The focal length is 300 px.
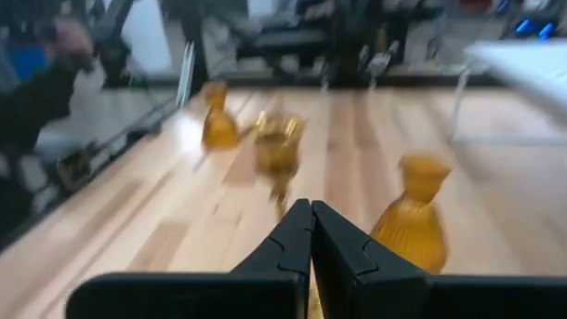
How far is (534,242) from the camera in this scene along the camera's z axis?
0.274 meters

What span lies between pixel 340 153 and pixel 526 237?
0.753 feet

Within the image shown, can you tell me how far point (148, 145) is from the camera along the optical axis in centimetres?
49.3

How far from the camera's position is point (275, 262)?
6.2cm

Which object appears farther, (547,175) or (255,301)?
(547,175)

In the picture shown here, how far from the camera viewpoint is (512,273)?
0.247 metres

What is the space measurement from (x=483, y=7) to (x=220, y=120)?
430.5 cm

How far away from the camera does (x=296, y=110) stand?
1.961ft

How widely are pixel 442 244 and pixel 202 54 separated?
654 millimetres

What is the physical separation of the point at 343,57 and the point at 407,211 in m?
0.511

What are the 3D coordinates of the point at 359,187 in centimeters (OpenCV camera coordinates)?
(9.1, 3.4, 36.5)

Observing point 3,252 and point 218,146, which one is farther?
point 218,146

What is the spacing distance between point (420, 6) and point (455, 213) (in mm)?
891

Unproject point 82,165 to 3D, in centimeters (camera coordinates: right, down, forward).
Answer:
(-26.2, 0.7, 39.1)

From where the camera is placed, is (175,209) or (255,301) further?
(175,209)

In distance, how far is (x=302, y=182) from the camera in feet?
1.242

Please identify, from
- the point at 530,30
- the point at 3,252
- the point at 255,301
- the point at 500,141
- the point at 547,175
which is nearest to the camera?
the point at 255,301

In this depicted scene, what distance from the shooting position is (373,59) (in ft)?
2.277

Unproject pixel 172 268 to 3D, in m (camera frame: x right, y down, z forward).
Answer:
(-0.100, 0.098, 0.271)

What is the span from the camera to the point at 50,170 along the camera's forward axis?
354 mm

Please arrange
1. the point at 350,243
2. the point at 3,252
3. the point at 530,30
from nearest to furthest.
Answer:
the point at 350,243, the point at 3,252, the point at 530,30

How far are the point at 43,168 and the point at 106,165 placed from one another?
83 mm

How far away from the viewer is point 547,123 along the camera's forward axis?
19.04 inches
